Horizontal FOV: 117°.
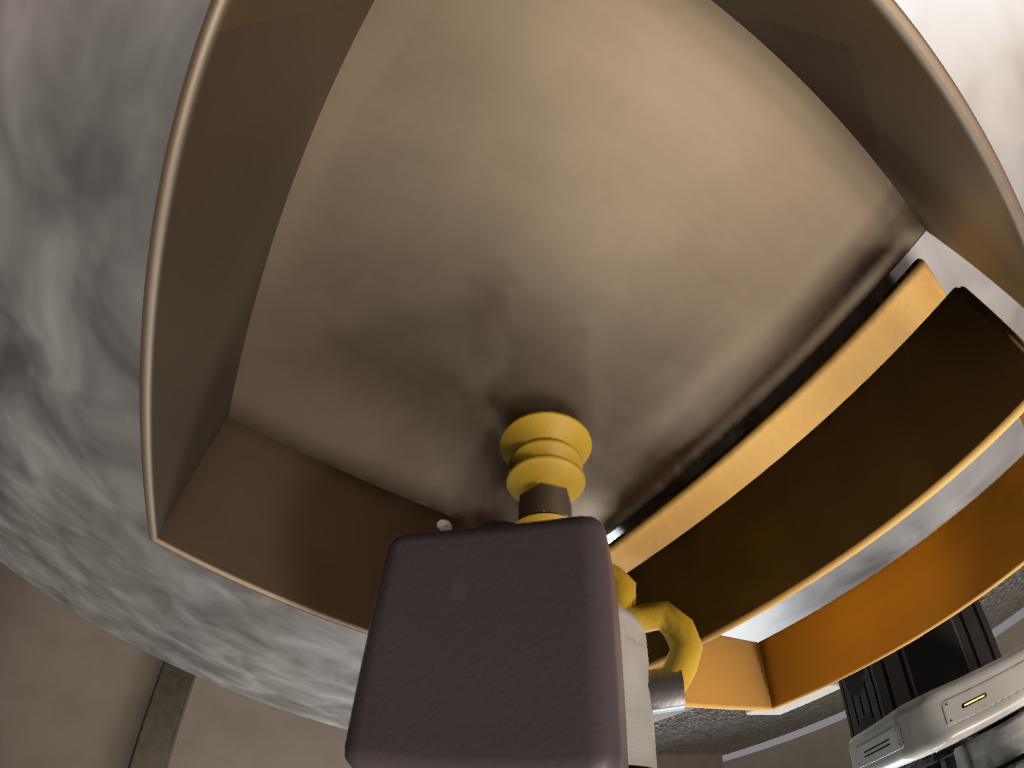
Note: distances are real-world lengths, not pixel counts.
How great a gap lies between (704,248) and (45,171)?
189mm

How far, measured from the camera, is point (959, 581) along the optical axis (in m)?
0.12

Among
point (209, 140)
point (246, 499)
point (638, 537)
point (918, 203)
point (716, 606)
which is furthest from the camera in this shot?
point (638, 537)

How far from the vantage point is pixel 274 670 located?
33.5 centimetres

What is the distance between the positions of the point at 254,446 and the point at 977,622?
1185 mm

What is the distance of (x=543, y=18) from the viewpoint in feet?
0.25

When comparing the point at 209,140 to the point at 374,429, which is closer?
the point at 209,140

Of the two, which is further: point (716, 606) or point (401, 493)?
point (401, 493)

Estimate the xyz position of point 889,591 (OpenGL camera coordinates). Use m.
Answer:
(0.149, -0.082, -0.146)

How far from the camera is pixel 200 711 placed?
8.268 ft

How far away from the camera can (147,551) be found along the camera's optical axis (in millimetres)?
226

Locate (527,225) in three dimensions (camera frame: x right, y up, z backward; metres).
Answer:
(0.003, 0.034, -0.105)

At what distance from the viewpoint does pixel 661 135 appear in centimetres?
9.0

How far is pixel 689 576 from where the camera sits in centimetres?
12.4

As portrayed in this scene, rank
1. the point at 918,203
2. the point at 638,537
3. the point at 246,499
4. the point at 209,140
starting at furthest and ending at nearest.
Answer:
the point at 638,537
the point at 246,499
the point at 918,203
the point at 209,140

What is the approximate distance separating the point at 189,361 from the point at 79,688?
409.9cm

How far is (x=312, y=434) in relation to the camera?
0.15m

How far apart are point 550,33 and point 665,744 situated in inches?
211.95

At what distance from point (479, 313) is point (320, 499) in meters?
0.08

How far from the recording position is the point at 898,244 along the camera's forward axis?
0.322 ft

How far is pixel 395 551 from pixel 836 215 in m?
0.12

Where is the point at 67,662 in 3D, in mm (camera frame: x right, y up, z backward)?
(-3112, -1950, -2115)

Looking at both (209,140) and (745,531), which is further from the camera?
(745,531)
